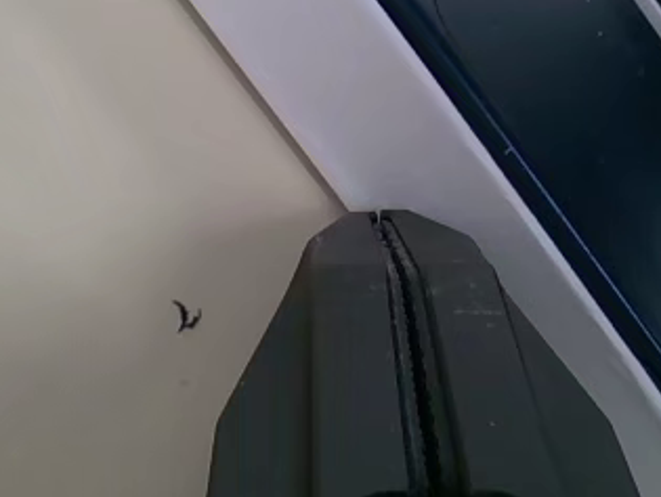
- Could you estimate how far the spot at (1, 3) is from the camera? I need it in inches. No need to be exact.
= 4
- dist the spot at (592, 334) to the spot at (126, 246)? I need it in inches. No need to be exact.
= 2
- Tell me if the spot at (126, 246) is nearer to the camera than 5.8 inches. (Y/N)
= Y
